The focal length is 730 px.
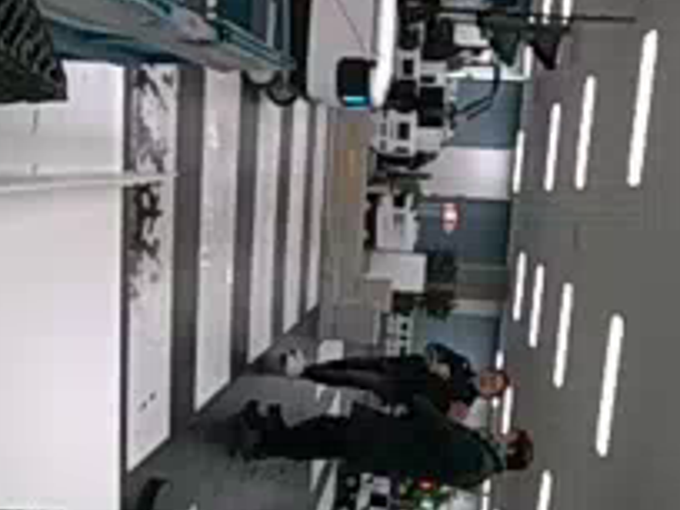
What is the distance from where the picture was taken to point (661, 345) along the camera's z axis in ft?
16.901

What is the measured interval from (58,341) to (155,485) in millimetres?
2463

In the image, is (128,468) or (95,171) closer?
(95,171)

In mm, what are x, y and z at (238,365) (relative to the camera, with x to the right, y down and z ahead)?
(-559, 610, 3943)

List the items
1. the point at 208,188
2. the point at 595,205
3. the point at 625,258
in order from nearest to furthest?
the point at 208,188, the point at 625,258, the point at 595,205

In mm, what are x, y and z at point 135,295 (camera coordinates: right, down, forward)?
(-713, 142, 2503)

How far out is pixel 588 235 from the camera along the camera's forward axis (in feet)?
25.801

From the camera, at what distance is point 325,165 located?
6.362 meters

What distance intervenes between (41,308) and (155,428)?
7.862 feet

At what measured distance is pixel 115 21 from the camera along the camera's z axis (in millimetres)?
299

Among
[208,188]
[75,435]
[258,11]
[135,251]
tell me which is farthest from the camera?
[208,188]

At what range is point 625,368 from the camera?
6.027 m

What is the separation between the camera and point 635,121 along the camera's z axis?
638.7 cm

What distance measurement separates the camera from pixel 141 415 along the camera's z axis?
2.625m

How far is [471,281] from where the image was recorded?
11938 millimetres

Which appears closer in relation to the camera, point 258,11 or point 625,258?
point 258,11

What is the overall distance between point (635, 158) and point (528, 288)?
4.546 metres

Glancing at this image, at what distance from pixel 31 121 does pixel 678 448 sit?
4919 millimetres

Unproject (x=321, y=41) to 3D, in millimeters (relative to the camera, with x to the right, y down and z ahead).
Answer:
(-92, -1042, 3630)

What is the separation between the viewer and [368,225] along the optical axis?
9.650 metres

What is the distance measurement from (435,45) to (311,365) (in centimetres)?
539.4

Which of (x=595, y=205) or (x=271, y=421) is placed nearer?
(x=271, y=421)

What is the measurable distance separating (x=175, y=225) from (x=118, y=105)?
2.289 m
